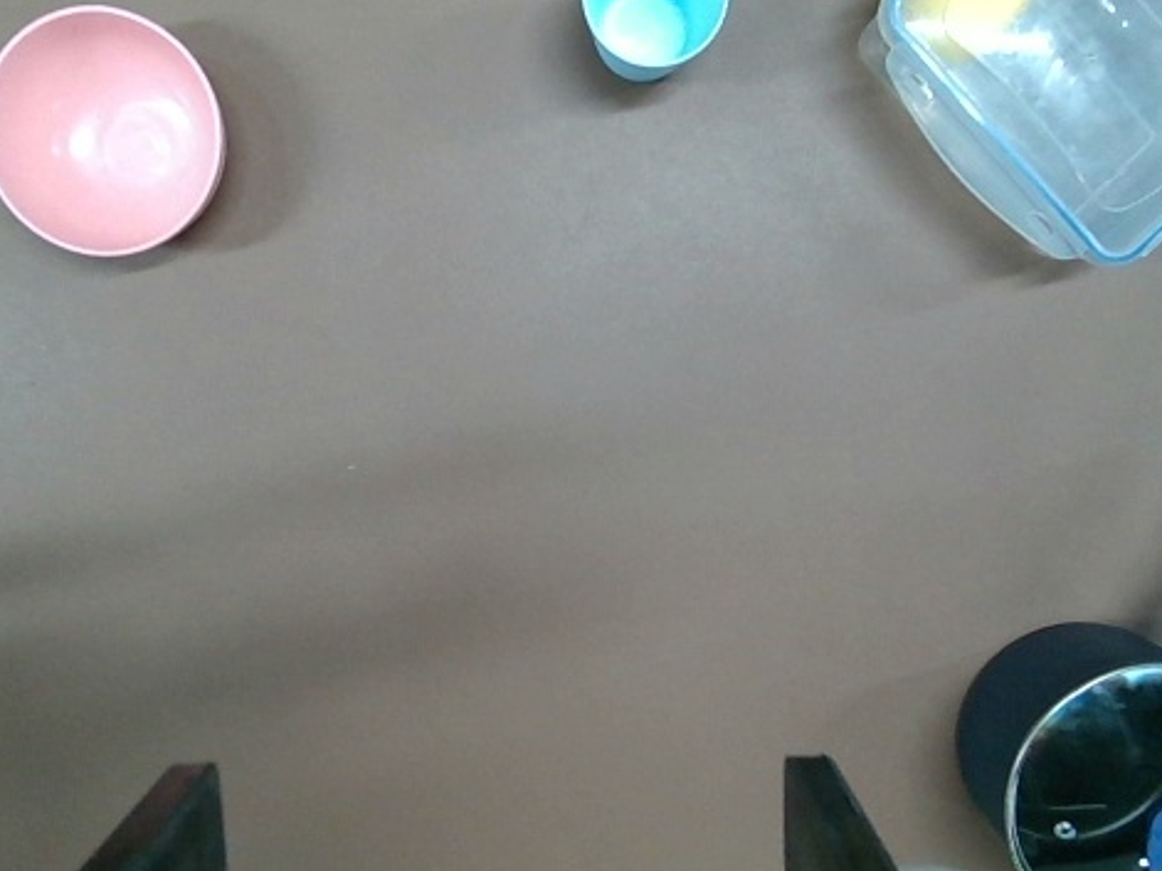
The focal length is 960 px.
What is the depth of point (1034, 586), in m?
0.62
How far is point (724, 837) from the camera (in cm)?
64.1
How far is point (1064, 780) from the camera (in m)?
0.60
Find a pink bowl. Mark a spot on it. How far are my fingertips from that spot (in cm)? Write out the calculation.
Where the fingertips would meet: pixel (507, 771), depth ≈ 16.4 cm
Pink bowl: pixel (102, 134), depth ≈ 56.4 cm
Forward = object depth − fingertip depth = 56.4 − 16.4 = 40.0 cm
Right of the fingertips ≈ -26.8 cm
Down from the fingertips ≈ -23.2 cm
Total distance = √(forward² + right² + down²) = √(40.0² + (-26.8)² + (-23.2)²) = 53.4 cm
